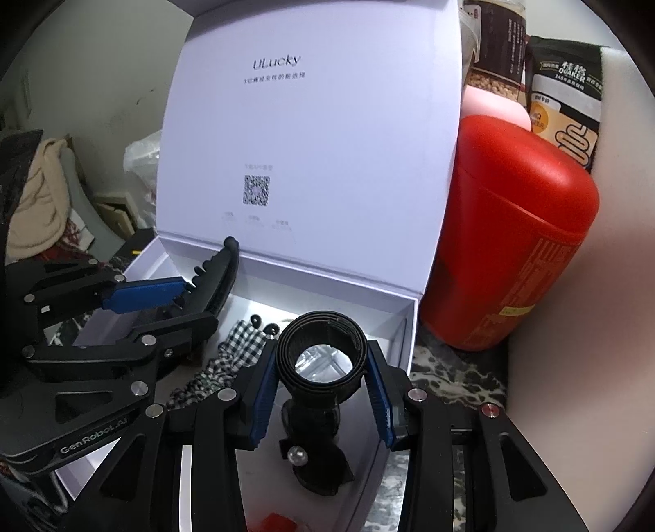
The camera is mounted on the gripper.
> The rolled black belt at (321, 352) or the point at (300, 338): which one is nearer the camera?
point at (300, 338)
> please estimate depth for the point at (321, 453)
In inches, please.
4.2
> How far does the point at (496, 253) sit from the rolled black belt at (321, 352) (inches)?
5.1
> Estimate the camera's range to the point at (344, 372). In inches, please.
6.5
